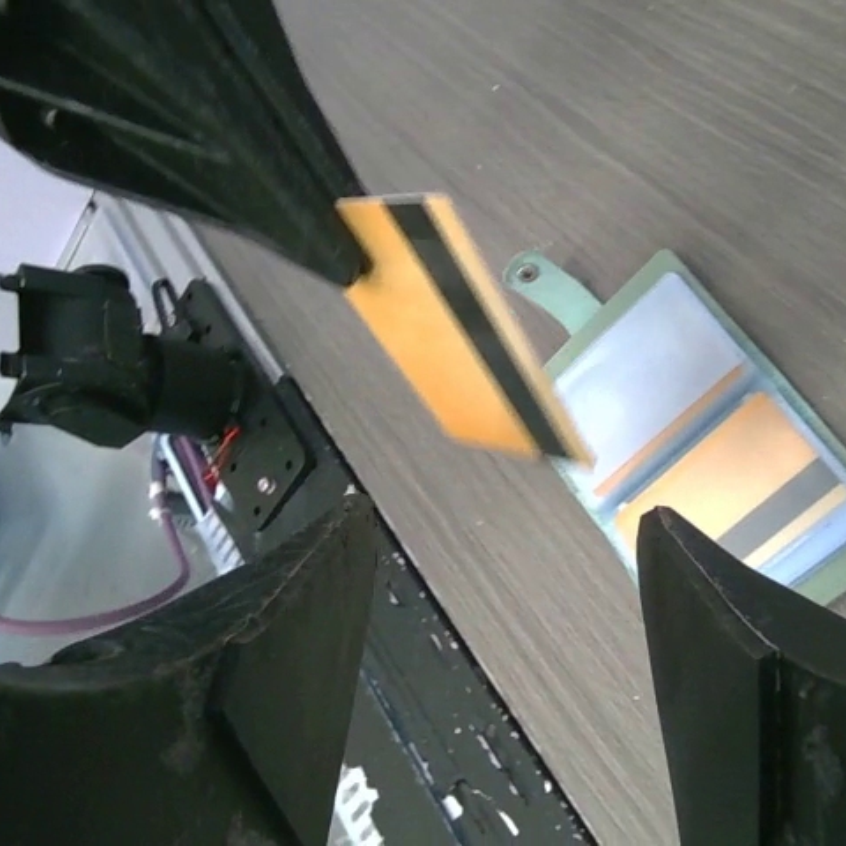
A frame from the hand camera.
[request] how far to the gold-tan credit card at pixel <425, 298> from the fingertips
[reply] 2.2 inches
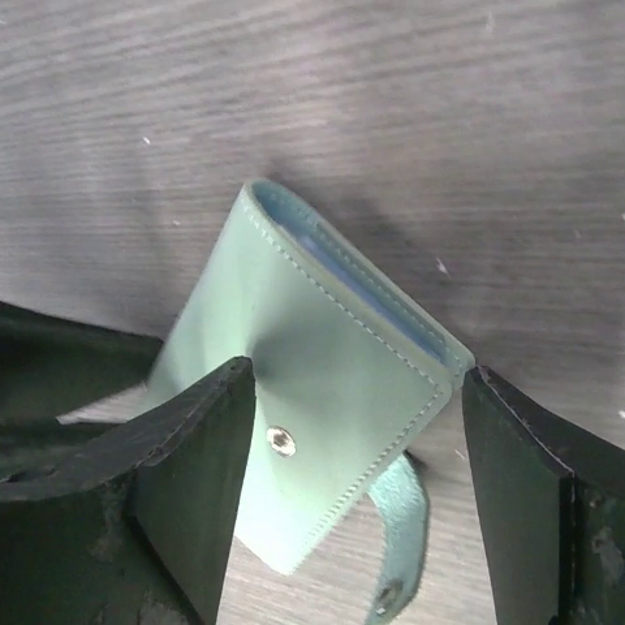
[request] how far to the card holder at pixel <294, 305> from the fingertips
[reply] 1.1 inches
